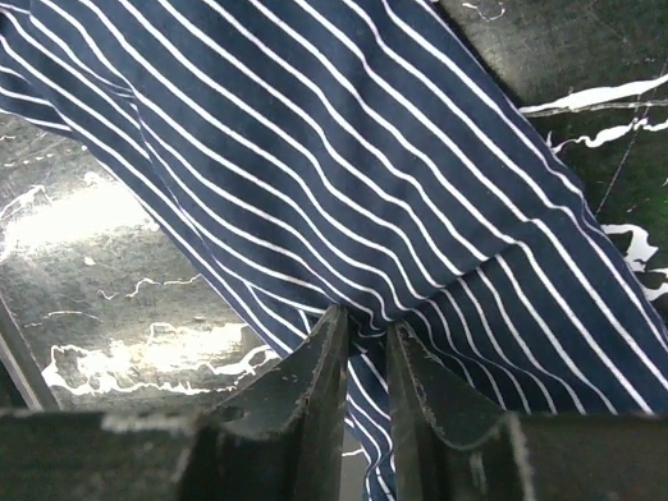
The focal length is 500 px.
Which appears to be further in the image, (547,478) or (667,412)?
(667,412)

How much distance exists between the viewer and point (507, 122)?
115mm

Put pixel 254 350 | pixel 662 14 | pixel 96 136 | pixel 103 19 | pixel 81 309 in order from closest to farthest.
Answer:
1. pixel 662 14
2. pixel 103 19
3. pixel 96 136
4. pixel 254 350
5. pixel 81 309

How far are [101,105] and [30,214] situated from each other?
0.068 metres

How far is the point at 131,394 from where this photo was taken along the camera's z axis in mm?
206

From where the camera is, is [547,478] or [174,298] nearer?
[547,478]

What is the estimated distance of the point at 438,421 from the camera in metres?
0.071

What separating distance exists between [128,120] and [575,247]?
126 millimetres

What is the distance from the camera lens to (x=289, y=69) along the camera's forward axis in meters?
0.123

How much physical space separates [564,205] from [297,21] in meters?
0.077

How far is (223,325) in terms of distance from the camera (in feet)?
0.580

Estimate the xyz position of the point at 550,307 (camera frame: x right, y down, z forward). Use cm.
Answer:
(5.5, 1.4, 12.2)

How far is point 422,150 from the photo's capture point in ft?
0.393

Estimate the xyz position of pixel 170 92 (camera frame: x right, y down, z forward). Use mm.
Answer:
(-41, -39, 129)

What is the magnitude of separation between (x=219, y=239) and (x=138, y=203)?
1.72 inches

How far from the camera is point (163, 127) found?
13.3 centimetres

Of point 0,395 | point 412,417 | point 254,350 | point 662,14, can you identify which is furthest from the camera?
point 0,395

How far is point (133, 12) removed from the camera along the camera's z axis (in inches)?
4.92

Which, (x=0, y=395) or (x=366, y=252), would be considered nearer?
(x=366, y=252)

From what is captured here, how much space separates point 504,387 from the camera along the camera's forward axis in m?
0.134

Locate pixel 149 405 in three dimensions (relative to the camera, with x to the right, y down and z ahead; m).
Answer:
(-0.074, 0.063, 0.205)

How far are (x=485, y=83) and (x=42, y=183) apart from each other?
15.2 cm
